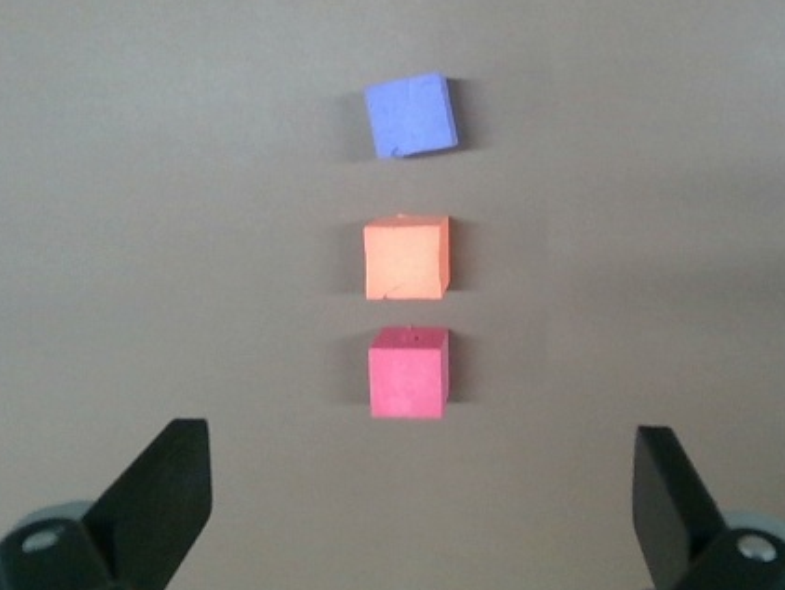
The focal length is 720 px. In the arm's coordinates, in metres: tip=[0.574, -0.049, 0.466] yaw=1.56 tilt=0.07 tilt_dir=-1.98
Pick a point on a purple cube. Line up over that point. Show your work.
Purple cube: pixel (413, 116)
Spot straight below the gripper: (492, 231)
Gap right in the image ≈ -0.059 m
Gap up in the image ≈ 0.100 m
Image right, in the arm's axes = (cos(yaw), sin(yaw)) = (cos(1.56), sin(1.56)) = (0.011, 1.000)
Image up, in the arm's axes = (-sin(yaw), cos(yaw)) = (-1.000, 0.011)
Move = gap right × image right + gap up × image up = -0.059 × (0.011, 1.000) + 0.100 × (-1.000, 0.011) = (-0.101, -0.058) m
Target = tip + move = (0.574, -0.049) + (-0.101, -0.058) = (0.473, -0.107) m
Distance to move = √((-0.101)² + (-0.058)²) = 0.116 m
Lined up to begin with (within 0.02 m)? 0.116 ≥ 0.02, so no
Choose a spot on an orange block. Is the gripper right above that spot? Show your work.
Orange block: pixel (406, 257)
Spot straight below the gripper: (492, 231)
Gap right in the image ≈ -0.069 m
Gap up in the image ≈ -0.013 m
Image right, in the arm's axes = (cos(yaw), sin(yaw)) = (cos(1.56), sin(1.56)) = (0.011, 1.000)
Image up, in the arm's axes = (-sin(yaw), cos(yaw)) = (-1.000, 0.011)
Move = gap right × image right + gap up × image up = -0.069 × (0.011, 1.000) + (-0.013) × (-1.000, 0.011) = (0.012, -0.069) m
Target = tip + move = (0.574, -0.049) + (0.012, -0.069) = (0.586, -0.118) m
Distance to move = √(0.012² + (-0.069)²) = 0.070 m
Lined up (within 0.02 m)? 0.070 ≥ 0.02, so no
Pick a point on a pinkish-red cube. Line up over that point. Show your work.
Pinkish-red cube: pixel (408, 375)
Spot straight below the gripper: (492, 231)
Gap right in the image ≈ -0.071 m
Gap up in the image ≈ -0.112 m
Image right, in the arm's axes = (cos(yaw), sin(yaw)) = (cos(1.56), sin(1.56)) = (0.011, 1.000)
Image up, in the arm's axes = (-sin(yaw), cos(yaw)) = (-1.000, 0.011)
Move = gap right × image right + gap up × image up = -0.071 × (0.011, 1.000) + (-0.112) × (-1.000, 0.011) = (0.111, -0.072) m
Target = tip + move = (0.574, -0.049) + (0.111, -0.072) = (0.685, -0.121) m
Distance to move = √(0.111² + (-0.072)²) = 0.132 m
Lined up to begin with (within 0.02 m)? 0.132 ≥ 0.02, so no
